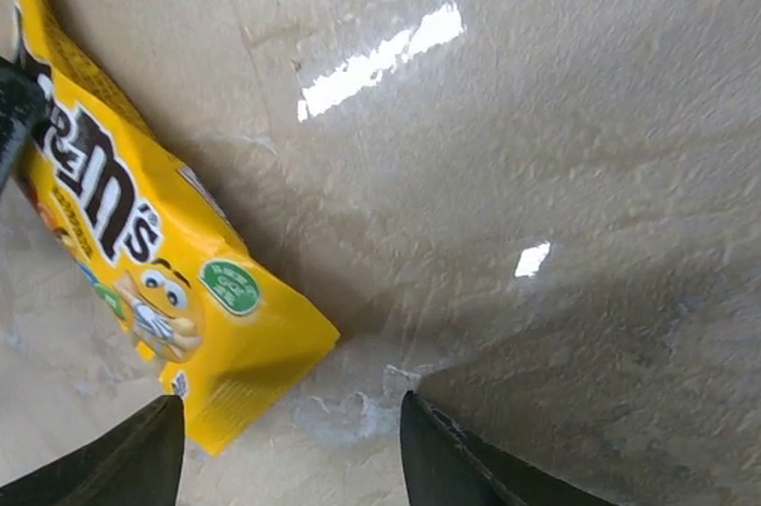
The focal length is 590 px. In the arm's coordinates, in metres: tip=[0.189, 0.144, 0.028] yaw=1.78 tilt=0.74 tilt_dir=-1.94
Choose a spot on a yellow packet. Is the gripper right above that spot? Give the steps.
Yellow packet: pixel (228, 334)
Where the gripper would land: (333, 370)
Error right in the picture ≈ -0.017 m
Error up in the picture ≈ 0.015 m
Picture right, in the arm's axes = (cos(yaw), sin(yaw)) = (cos(1.78), sin(1.78)) = (-0.208, 0.978)
Picture up, in the arm's axes = (-sin(yaw), cos(yaw)) = (-0.978, -0.208)
Move = error right * picture right + error up * picture up = -0.017 * (-0.208, 0.978) + 0.015 * (-0.978, -0.208) = (-0.011, -0.020) m
New position = tip + move = (0.189, 0.144) + (-0.011, -0.020) = (0.178, 0.124) m
Length of the move = sqrt((-0.011)^2 + (-0.020)^2) = 0.023 m
Lined up (within 0.02 m)? 0.023 >= 0.02, so no
